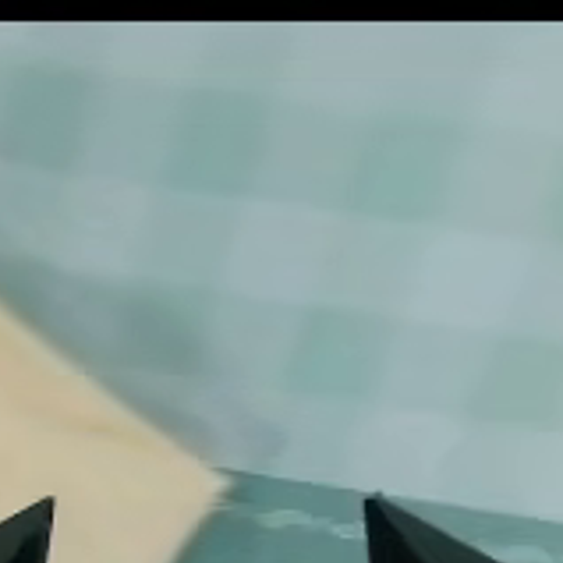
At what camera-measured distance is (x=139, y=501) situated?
38.2cm

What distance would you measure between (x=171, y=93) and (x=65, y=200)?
0.068 metres

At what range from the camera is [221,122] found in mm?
356

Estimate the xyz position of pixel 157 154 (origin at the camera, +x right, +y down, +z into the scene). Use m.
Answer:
(-0.055, -0.056, 0.361)

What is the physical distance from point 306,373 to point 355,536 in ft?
0.266

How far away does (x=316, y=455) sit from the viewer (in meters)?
0.372

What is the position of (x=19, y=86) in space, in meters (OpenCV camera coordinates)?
(-0.117, -0.087, 0.364)

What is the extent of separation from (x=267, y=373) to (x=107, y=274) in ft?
0.284

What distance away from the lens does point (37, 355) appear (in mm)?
381

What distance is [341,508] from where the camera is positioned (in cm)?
37.3

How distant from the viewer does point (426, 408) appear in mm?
364

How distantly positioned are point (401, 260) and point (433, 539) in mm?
200

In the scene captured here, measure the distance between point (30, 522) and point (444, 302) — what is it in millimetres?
230

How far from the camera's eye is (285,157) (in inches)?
13.97

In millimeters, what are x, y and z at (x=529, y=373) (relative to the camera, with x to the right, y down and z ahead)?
(106, 40, 357)

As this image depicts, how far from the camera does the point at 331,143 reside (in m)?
0.352

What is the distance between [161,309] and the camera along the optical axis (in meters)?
0.371

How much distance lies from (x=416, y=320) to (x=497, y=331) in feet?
0.111
